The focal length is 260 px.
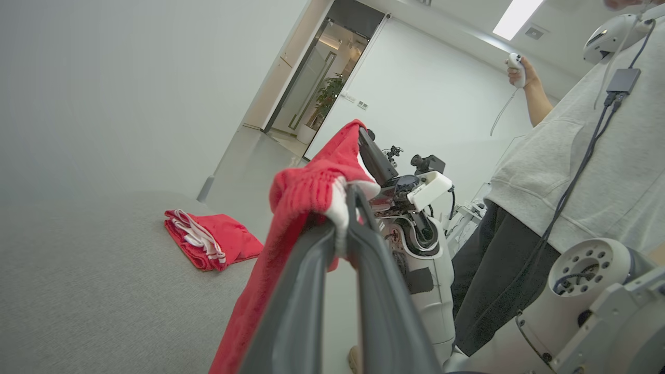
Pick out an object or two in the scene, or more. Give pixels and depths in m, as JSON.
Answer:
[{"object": "person", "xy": [582, 155], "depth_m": 0.485}]

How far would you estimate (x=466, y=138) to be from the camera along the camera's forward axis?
11.365 feet

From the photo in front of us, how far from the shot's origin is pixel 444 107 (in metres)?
3.545

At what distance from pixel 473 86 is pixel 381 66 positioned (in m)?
1.288

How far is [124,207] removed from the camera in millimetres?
548

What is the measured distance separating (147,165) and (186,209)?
0.412 meters

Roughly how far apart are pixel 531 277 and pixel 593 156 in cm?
26.4

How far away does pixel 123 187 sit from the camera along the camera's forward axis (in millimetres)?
879

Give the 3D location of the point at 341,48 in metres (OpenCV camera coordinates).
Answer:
(0.128, -2.069, 4.081)

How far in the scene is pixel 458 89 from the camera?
349.7cm

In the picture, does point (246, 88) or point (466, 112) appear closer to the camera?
point (246, 88)

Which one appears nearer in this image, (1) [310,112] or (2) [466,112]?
(2) [466,112]

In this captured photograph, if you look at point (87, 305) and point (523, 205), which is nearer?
point (87, 305)

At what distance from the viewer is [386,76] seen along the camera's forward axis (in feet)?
11.975

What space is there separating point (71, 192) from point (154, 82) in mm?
418

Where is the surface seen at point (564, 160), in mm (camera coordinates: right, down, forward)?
(482, -32, 514)

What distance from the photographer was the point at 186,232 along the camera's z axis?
550 mm

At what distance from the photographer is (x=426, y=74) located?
356.4 centimetres
